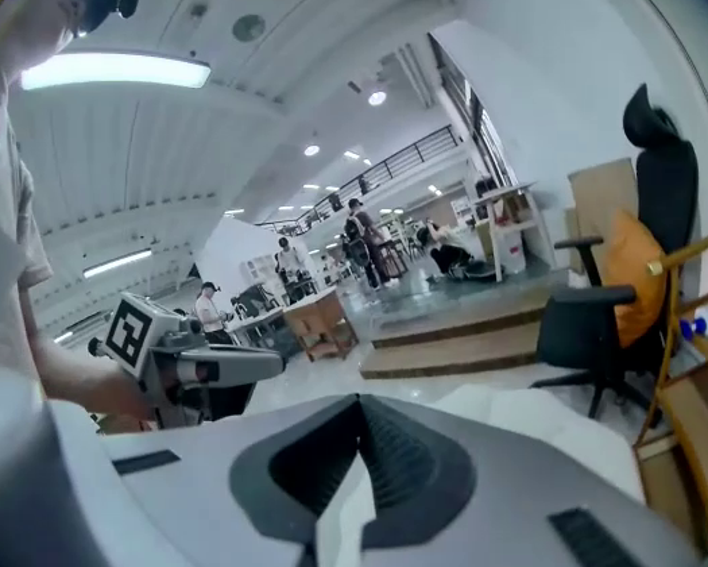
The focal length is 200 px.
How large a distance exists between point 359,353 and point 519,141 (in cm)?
280.0

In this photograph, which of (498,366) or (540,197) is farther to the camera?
(540,197)

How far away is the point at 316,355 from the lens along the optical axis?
2.435 meters

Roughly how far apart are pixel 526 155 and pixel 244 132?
3.046 meters

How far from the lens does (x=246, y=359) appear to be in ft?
0.577

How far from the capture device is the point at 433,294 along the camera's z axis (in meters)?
2.098

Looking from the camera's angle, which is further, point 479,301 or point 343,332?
point 343,332

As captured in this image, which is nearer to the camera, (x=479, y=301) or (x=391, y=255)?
(x=479, y=301)

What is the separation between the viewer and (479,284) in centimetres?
175.8

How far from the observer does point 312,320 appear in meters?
2.229

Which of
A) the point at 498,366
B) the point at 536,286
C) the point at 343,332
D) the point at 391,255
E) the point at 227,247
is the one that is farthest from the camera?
the point at 227,247

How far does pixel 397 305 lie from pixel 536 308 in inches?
55.24

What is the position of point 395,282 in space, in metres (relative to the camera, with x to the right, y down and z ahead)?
(0.692, -0.013, 3.305)

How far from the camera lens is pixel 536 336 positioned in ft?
3.312

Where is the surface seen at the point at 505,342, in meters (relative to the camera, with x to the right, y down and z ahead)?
(1.022, 0.390, 1.139)

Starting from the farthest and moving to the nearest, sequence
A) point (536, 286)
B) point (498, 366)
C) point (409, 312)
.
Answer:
point (409, 312), point (536, 286), point (498, 366)

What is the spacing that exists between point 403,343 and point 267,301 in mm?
2854

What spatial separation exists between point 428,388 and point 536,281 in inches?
49.29

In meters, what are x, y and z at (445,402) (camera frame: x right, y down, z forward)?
(0.343, 0.447, 0.647)

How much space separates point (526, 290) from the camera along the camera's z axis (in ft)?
4.482

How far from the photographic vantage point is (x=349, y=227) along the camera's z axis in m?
3.360

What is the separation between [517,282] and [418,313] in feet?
3.070

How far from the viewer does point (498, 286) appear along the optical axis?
1.536 meters
